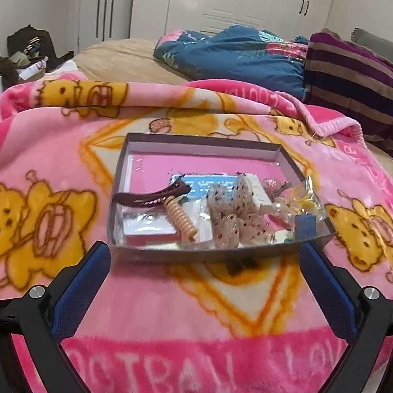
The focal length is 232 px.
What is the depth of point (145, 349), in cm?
17.7
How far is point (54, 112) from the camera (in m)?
0.39
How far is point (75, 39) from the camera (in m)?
2.43
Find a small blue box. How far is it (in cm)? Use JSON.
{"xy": [306, 225], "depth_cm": 29.5}
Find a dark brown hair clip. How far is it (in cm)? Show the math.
Location: (151, 196)
Opposite edges: (118, 203), (190, 186)
Size in the image = √((190 - 118)² + (203 - 186)²) = 74 px
True size ≈ 9.8 cm
Depth = focal length · true size / size in the image = 232 · 9.8 / 74 = 30.7 cm
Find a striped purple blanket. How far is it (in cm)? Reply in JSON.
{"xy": [365, 91], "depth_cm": 58.9}
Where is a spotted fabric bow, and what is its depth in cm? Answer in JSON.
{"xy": [234, 212], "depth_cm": 30.9}
